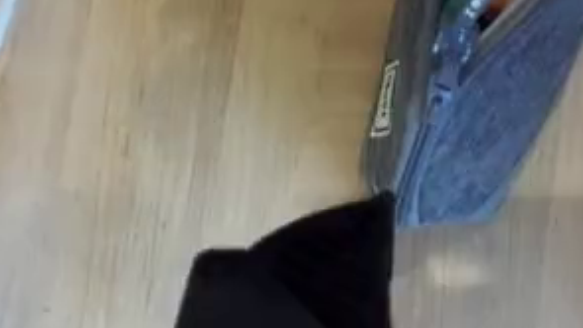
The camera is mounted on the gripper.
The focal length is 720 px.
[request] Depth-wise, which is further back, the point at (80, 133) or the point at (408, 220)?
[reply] The point at (80, 133)
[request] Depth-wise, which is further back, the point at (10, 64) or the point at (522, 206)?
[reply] The point at (10, 64)
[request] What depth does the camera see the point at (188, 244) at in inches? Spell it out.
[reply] Sixteen inches
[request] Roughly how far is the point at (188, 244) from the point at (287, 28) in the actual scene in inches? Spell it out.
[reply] Five inches
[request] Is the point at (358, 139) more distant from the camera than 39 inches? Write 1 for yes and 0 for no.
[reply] 0
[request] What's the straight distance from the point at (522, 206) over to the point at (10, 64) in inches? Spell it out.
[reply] Twelve inches
